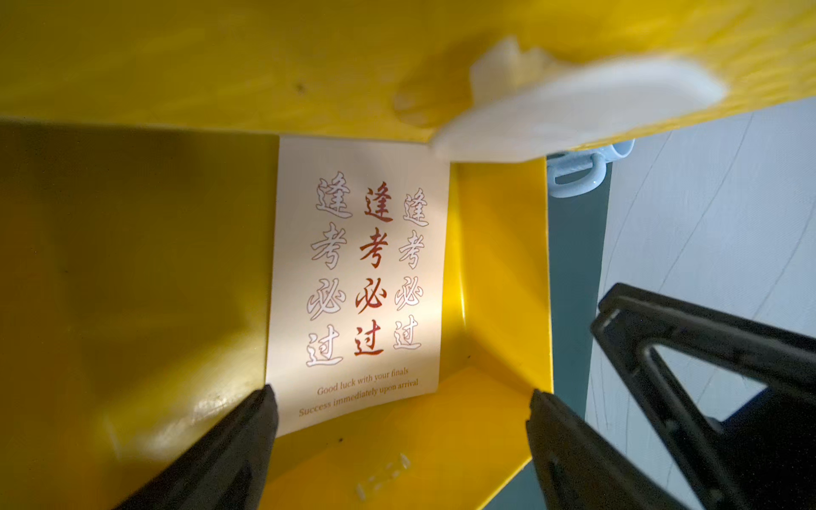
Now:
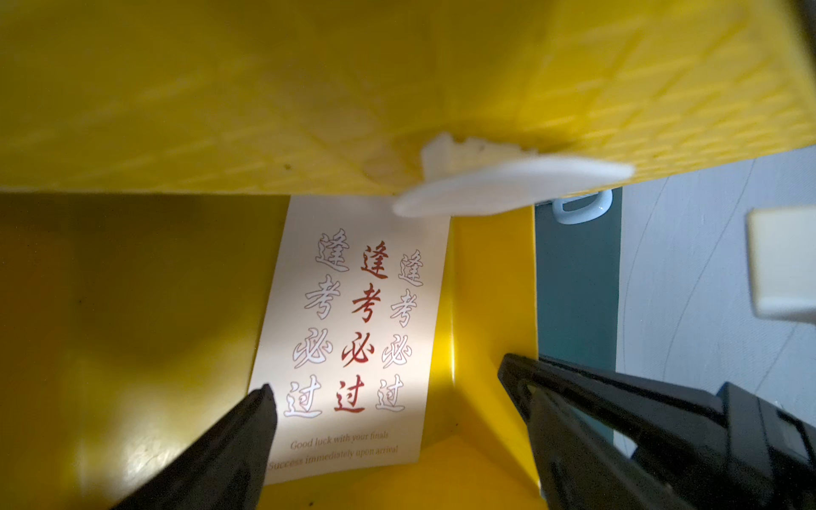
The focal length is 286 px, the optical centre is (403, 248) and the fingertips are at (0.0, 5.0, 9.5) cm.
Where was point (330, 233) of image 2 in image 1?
[327, 177]
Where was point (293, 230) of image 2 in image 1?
[288, 177]
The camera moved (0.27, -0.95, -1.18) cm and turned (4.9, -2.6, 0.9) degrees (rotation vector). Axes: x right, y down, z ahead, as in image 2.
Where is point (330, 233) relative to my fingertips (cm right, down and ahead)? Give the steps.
Match in image 1: (327, 177)
Lens distortion: small, but non-square pixels can throw off triangulation
Depth by eye ≈ 13.4 cm
Right of the camera = (x − centre x) × depth / focal length = (330 − 403) × 13.4 / 286 = -3.4 cm
Down from the camera = (y − centre y) × depth / focal length = (233 − 248) × 13.4 / 286 = -0.7 cm
Offset = (right, down, depth) − fingertips = (-3.4, -0.7, 13.4) − (0.0, 5.0, 9.5) = (-3.4, -5.7, 3.9) cm
Between the fingers? no
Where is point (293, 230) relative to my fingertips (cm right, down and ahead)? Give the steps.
Match in image 1: (288, 177)
Lens distortion: small, but non-square pixels can throw off triangulation
Depth by eye ≈ 12.7 cm
Right of the camera = (x − centre x) × depth / focal length = (293 − 403) × 12.7 / 286 = -4.9 cm
Down from the camera = (y − centre y) × depth / focal length = (230 − 248) × 12.7 / 286 = -0.8 cm
Offset = (right, down, depth) − fingertips = (-4.9, -0.8, 12.7) − (0.0, 5.0, 9.5) = (-4.9, -5.8, 3.2) cm
Between the fingers? no
